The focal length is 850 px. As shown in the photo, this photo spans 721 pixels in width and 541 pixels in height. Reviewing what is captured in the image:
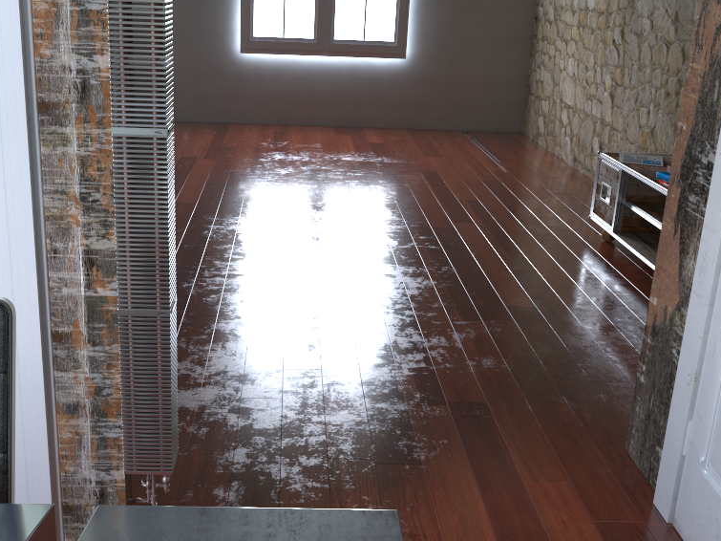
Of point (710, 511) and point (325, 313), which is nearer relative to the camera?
point (710, 511)

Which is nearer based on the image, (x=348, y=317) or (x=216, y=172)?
(x=348, y=317)

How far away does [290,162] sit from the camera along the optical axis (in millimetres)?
6592

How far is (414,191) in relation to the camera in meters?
5.90

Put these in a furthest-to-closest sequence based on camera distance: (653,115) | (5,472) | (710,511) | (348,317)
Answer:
1. (653,115)
2. (348,317)
3. (710,511)
4. (5,472)

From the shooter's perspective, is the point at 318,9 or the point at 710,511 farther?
the point at 318,9

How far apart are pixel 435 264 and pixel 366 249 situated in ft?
1.33

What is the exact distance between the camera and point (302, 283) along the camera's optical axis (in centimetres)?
404

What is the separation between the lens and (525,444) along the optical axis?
9.03 feet

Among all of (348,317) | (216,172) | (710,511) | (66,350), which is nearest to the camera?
(66,350)

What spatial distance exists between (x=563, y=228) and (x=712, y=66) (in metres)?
2.98

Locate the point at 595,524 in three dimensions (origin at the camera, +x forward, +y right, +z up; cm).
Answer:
(238, 64, -69)

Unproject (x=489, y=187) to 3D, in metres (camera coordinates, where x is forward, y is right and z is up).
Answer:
(6.12, 0.92, 0.60)

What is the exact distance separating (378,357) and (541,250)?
176cm

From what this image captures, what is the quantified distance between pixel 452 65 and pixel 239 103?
6.91 ft

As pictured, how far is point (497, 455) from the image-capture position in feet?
8.80

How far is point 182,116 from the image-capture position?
8165 millimetres

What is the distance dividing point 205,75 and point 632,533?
6.65 m

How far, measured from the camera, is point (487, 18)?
809 centimetres

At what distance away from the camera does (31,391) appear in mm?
1890

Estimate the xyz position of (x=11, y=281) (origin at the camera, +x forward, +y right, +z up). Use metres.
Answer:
(1.80, -0.76, -0.02)

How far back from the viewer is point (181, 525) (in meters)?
1.19

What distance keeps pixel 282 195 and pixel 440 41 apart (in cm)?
330
